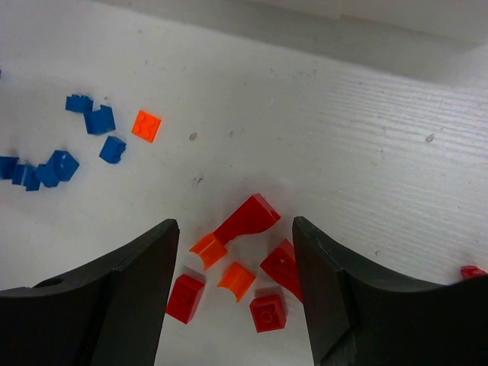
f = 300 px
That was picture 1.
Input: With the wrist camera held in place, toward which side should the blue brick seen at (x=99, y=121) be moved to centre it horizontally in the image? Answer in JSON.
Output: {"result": "right"}
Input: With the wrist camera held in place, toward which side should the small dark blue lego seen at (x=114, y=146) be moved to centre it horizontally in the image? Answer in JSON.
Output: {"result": "right"}
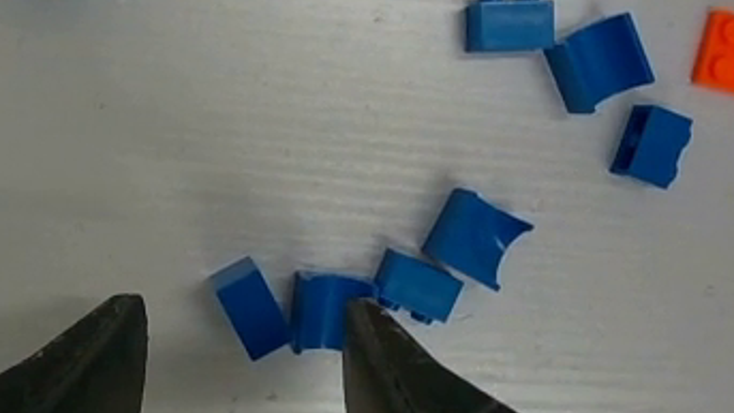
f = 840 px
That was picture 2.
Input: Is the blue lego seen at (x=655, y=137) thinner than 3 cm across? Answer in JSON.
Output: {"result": true}
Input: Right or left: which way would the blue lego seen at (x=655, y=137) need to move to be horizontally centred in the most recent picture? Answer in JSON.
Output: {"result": "left"}
